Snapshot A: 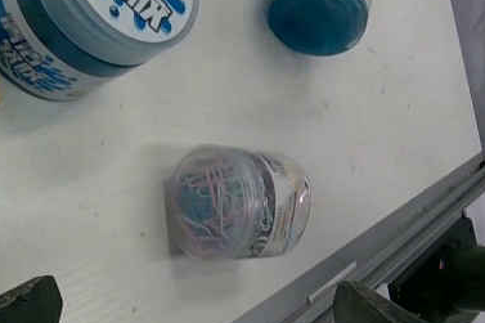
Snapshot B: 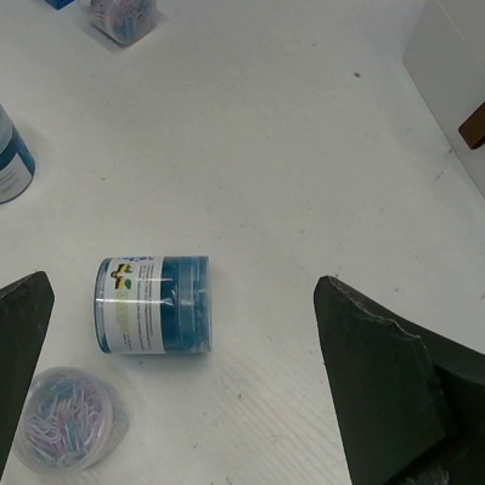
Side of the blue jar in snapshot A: right.
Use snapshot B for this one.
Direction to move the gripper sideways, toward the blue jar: left.
